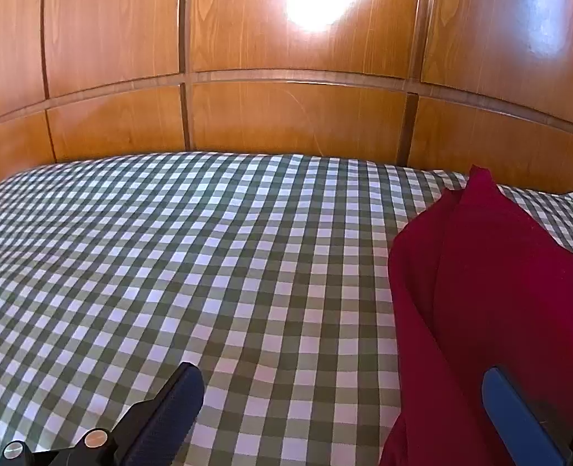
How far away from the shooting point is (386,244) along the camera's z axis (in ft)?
1.216

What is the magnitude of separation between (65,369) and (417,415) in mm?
283

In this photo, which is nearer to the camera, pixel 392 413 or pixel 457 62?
pixel 392 413

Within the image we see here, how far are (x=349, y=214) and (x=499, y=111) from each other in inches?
14.83

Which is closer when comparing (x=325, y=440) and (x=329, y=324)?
(x=325, y=440)

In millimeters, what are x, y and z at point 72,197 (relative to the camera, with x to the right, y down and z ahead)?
(-368, -69, 505)

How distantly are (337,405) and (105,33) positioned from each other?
763 mm

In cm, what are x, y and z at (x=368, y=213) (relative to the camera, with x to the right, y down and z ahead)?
(10.2, -2.5, 42.6)

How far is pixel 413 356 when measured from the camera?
0.705 ft

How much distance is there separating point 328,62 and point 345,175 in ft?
0.699

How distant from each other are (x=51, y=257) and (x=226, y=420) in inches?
12.95

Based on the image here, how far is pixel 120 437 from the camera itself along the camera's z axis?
67 mm

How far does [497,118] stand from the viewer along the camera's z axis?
20.52 inches

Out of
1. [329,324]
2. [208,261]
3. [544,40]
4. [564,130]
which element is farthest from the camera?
[564,130]

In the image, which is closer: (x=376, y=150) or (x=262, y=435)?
(x=262, y=435)

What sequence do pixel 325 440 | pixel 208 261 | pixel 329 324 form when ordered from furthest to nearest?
pixel 208 261 → pixel 329 324 → pixel 325 440

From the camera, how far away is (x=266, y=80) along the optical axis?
0.580 meters

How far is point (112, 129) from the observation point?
676 millimetres

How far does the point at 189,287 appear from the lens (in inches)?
12.68

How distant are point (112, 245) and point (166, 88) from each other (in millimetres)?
374

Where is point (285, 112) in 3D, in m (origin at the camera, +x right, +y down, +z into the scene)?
(-0.008, -0.221, 0.606)

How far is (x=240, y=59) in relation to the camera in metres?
0.566

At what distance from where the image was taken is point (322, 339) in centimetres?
26.5
